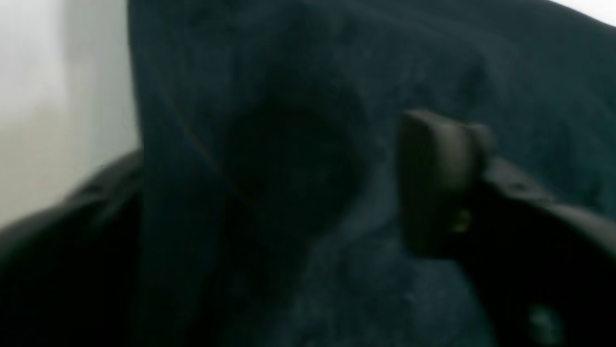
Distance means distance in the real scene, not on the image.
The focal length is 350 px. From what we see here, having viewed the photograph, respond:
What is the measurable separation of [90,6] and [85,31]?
1.1 centimetres

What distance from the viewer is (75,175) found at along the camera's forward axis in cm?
12.0

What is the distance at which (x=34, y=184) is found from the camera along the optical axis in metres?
0.12

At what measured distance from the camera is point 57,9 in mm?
128

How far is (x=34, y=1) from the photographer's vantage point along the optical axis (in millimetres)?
126

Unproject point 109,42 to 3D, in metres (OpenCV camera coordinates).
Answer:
(-0.076, -0.050, 0.129)

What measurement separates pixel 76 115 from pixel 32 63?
25mm

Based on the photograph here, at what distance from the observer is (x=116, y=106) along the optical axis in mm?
128

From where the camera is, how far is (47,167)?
0.389ft

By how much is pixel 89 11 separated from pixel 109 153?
0.06m

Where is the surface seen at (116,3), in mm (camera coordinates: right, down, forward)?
(-75, -66, 131)

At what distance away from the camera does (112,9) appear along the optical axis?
0.13 m

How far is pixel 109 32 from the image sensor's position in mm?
130

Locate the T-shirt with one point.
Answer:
[343, 51]
